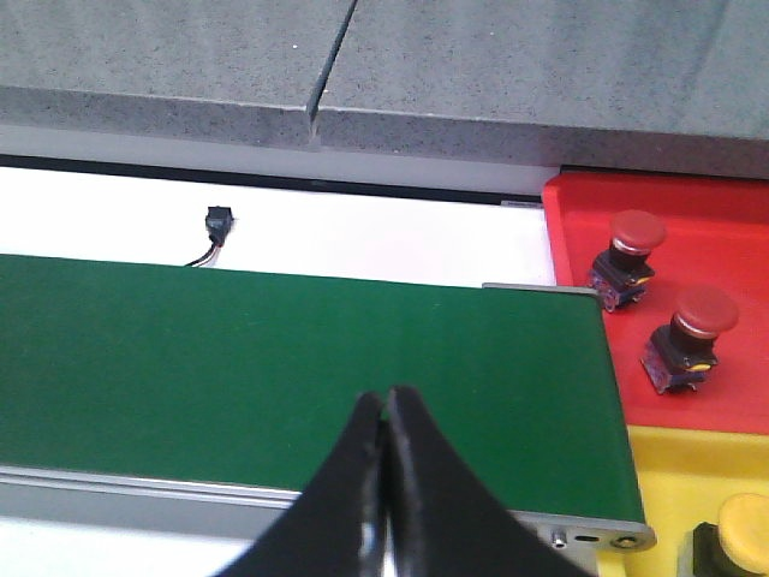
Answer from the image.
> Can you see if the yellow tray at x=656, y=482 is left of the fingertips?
no
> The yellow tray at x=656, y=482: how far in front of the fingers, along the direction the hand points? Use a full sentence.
Along the gripper's pointing direction, the yellow tray at x=656, y=482 lies ahead of the fingertips by 8.2 in.
